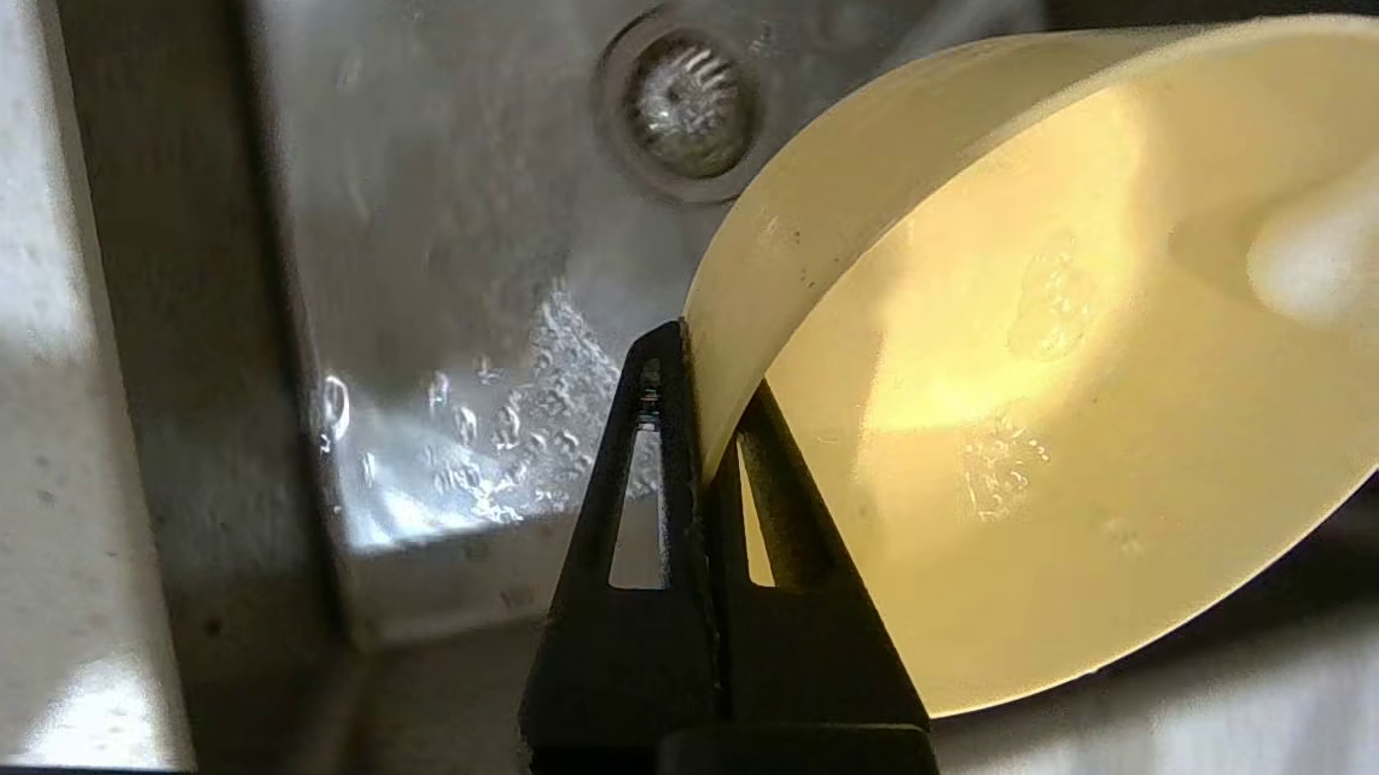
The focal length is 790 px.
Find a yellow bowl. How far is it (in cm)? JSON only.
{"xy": [1086, 433], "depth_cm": 17.6}
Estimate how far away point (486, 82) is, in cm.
43.4
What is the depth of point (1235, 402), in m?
0.16
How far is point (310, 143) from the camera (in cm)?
41.5
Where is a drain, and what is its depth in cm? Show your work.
Location: (679, 108)
Edges: (627, 165), (734, 57)
Span in the image = √((734 − 627)² + (165 − 57)²) = 152 px
True span ≈ 9.2 cm
Depth = focal length × true span ÷ span in the image = 790 × 9.2 ÷ 152 = 47.8 cm
